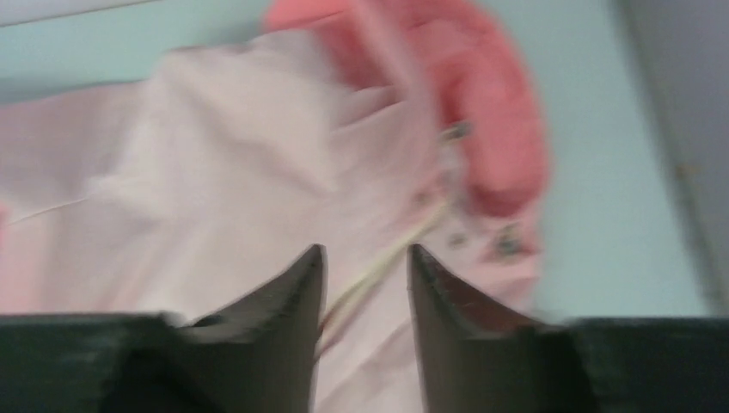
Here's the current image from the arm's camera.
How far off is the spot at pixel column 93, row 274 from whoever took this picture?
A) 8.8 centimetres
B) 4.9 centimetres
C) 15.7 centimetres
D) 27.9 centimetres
D
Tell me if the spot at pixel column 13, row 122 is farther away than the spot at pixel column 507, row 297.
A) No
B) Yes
B
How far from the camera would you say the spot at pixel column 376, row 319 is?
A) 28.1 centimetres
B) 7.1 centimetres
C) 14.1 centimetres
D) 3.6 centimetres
A
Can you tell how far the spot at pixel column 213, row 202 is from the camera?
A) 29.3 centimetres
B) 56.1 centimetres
A
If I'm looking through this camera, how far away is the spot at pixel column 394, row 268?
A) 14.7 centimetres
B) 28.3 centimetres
B
